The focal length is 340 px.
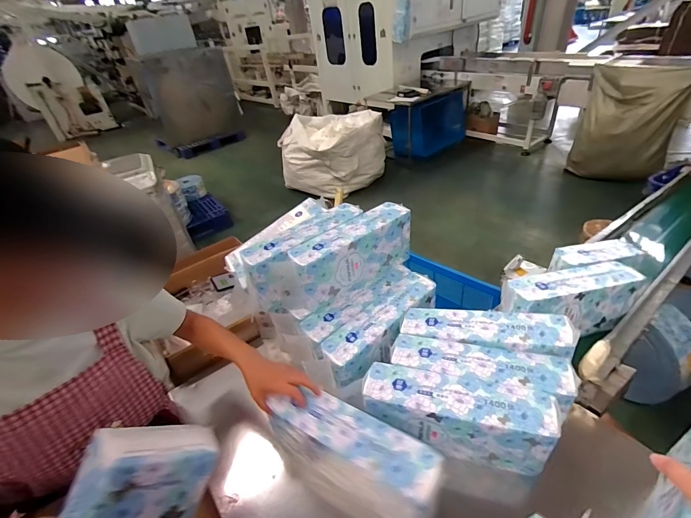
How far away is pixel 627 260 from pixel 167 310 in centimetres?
116.9

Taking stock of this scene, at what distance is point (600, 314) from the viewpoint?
851 mm

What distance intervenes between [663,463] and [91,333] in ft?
2.762

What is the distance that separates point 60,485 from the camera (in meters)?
0.570

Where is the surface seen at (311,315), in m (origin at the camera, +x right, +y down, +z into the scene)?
(-0.087, 0.144, 0.859)

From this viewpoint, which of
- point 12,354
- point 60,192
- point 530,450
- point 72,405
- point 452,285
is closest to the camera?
point 60,192

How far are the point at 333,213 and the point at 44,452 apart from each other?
758 mm

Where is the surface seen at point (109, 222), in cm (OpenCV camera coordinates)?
(-43.8, -6.8, 62.7)

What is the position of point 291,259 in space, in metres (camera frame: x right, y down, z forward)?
(-0.131, 0.001, 0.816)

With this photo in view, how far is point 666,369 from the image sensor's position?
53.10 inches

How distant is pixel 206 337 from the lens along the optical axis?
0.820 m

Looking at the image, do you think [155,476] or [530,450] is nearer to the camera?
[155,476]

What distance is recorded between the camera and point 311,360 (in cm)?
85.7

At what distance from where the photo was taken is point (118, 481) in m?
0.438

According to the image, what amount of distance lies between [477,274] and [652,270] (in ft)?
5.518

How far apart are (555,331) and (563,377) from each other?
0.314 feet

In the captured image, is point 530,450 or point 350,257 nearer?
point 530,450

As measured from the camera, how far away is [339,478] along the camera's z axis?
0.723 meters

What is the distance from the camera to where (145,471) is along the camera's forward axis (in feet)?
1.507

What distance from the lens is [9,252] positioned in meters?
0.433

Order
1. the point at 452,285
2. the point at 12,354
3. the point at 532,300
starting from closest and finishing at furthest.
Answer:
the point at 12,354, the point at 532,300, the point at 452,285

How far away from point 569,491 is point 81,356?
962 mm

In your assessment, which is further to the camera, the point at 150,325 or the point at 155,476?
the point at 150,325
